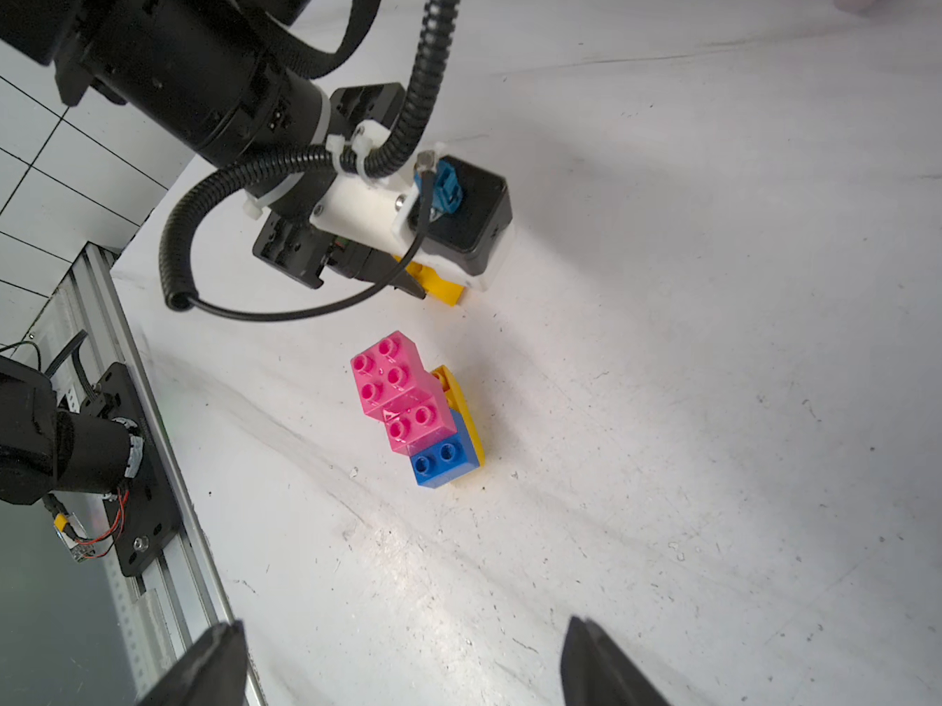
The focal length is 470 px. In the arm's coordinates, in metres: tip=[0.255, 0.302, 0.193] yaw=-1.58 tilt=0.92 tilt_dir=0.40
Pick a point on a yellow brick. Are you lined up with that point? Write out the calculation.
Yellow brick: at (470, 429)
Spot straight below the gripper: (560, 602)
Offset right in the picture ≈ -0.041 m
Offset up in the picture ≈ 0.088 m
Picture right, in the arm's axes = (cos(yaw), sin(yaw)) = (cos(-1.58), sin(-1.58)) = (-0.009, -1.000)
Picture up, in the arm's axes = (-sin(yaw), cos(yaw)) = (1.000, -0.009)
Move = offset right × picture right + offset up × picture up = -0.041 × (-0.009, -1.000) + 0.088 × (1.000, -0.009) = (0.088, 0.040) m
Target = tip + move = (0.255, 0.302) + (0.088, 0.040) = (0.343, 0.342) m
Length of the move = √(0.088² + 0.040²) = 0.097 m
Lined up (within 0.02 m)? 0.097 ≥ 0.02, so no
